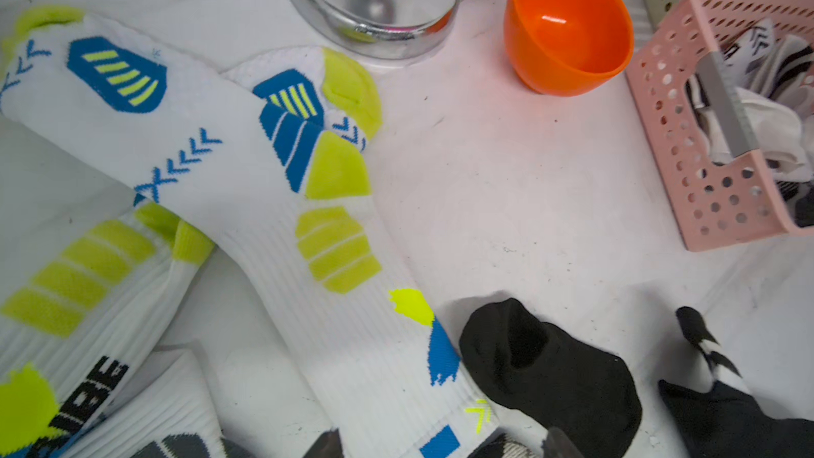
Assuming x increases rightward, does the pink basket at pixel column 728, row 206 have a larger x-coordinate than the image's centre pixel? yes
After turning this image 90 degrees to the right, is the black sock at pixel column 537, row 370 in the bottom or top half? bottom
